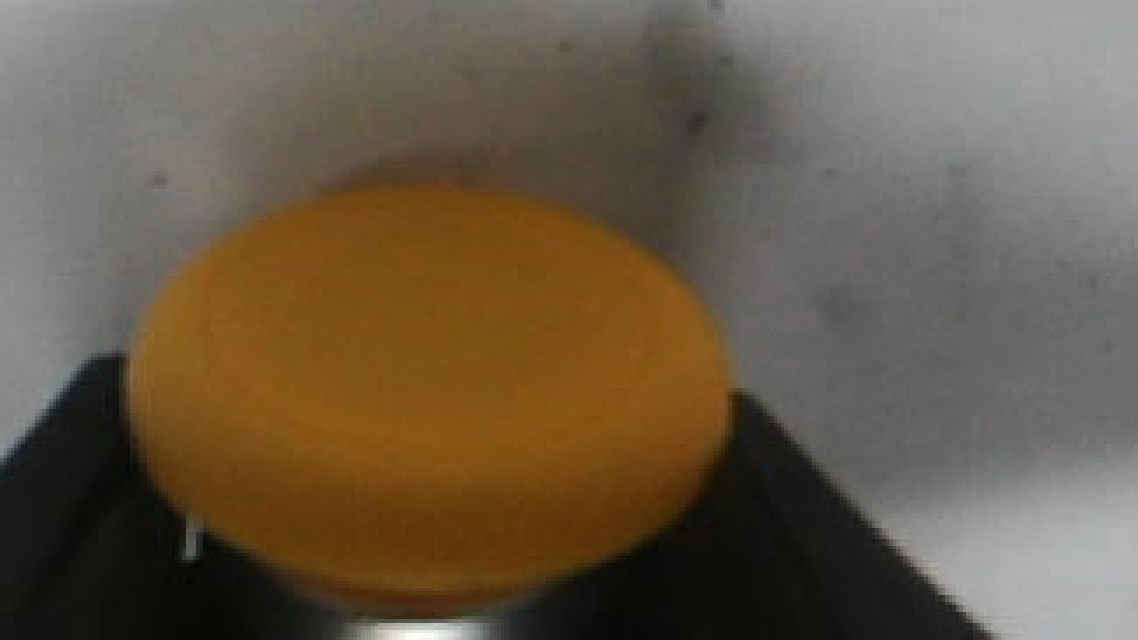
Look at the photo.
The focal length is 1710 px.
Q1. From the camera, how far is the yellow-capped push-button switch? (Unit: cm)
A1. 10.2

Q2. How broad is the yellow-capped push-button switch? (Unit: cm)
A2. 3.7

